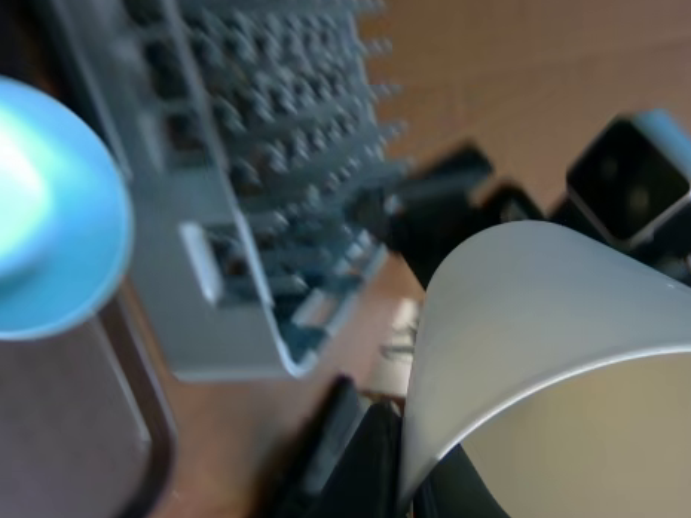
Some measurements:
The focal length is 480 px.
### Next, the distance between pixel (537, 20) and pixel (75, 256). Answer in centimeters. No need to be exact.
72

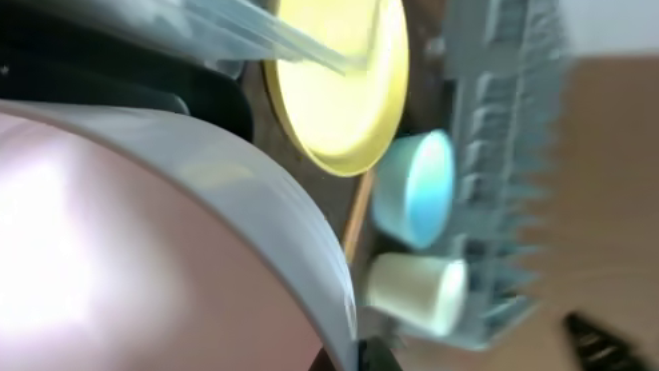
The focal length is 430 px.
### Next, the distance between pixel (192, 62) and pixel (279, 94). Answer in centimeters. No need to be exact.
8

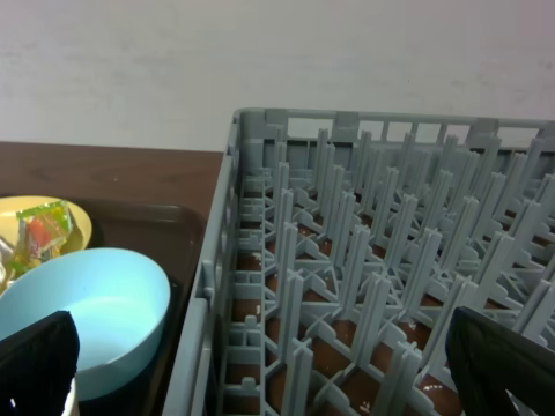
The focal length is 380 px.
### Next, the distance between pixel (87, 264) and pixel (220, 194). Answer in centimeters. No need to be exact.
12

